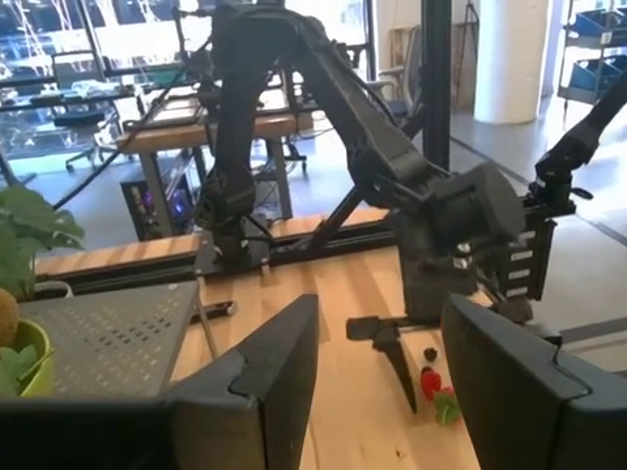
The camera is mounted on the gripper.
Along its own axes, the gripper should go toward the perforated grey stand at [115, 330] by 0.224 m to the left and 0.154 m down.
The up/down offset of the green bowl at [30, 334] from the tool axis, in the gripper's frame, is 0.095 m down.
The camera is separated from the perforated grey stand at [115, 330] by 0.383 m.
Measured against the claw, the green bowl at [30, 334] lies left.
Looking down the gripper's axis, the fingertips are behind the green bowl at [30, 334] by 0.135 m.
